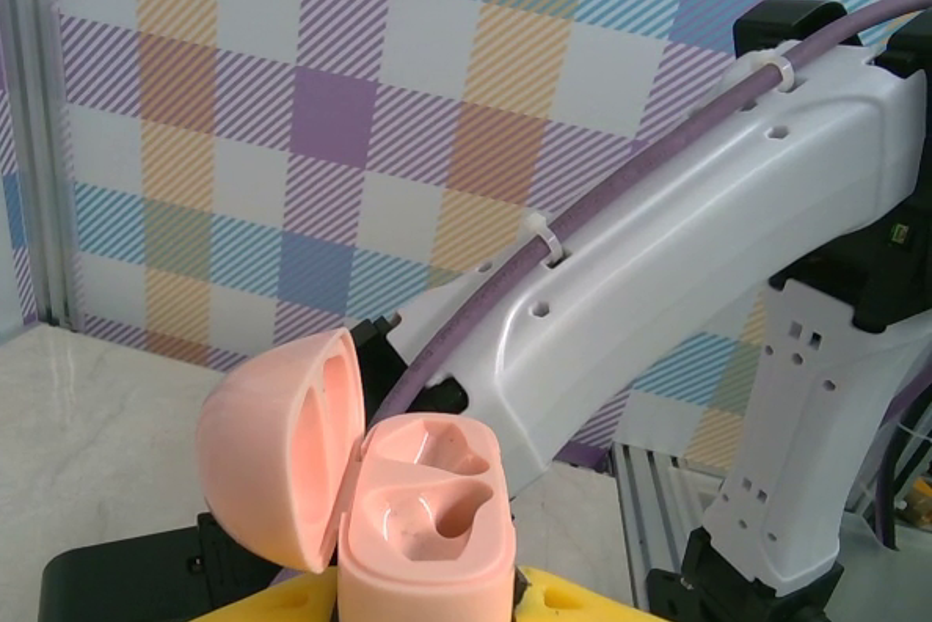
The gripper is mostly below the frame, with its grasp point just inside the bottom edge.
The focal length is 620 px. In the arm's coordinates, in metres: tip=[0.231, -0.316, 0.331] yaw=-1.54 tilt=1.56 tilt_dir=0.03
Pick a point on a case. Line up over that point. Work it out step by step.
Case: pixel (422, 597)
Going straight down, the gripper lands at: (426, 606)
Offset right in the picture ~ -0.005 m
Offset up in the picture ~ -0.022 m
Picture right, in the arm's axes = (cos(yaw), sin(yaw)) = (cos(-1.54), sin(-1.54)) = (0.031, -1.000)
Picture up, in the arm's axes = (-sin(yaw), cos(yaw)) = (1.000, 0.031)
Move = offset right * picture right + offset up * picture up = -0.005 * (0.031, -1.000) + (-0.022) * (1.000, 0.031) = (-0.022, 0.004) m
Goal = tip + move = (0.231, -0.316) + (-0.022, 0.004) = (0.209, -0.312) m
Length of the move = sqrt((-0.022)**2 + 0.004**2) = 0.022 m
Lined up already (within 0.02 m)? 0.022 >= 0.02, so no
